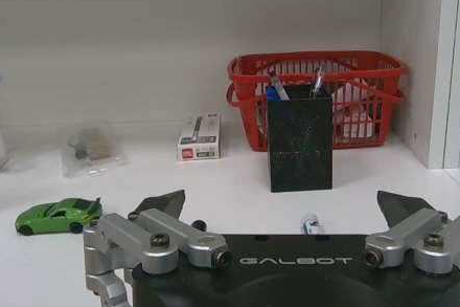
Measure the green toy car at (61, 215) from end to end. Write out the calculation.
Real span ≈ 8.6 cm
Endpoints: (15, 218), (100, 214)
Span in the image = √((100 - 15)² + (218 - 214)²) = 85 px
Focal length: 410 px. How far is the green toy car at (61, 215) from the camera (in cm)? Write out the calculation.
Depth = focal length × real span / span in the image = 410 × 8.6 / 85 = 41.5 cm
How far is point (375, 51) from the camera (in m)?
0.686
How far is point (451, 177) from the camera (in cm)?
49.1
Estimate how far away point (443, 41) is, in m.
0.472
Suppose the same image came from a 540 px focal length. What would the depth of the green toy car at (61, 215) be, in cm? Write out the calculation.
Depth = focal length × real span / span in the image = 540 × 8.6 / 85 = 54.6 cm
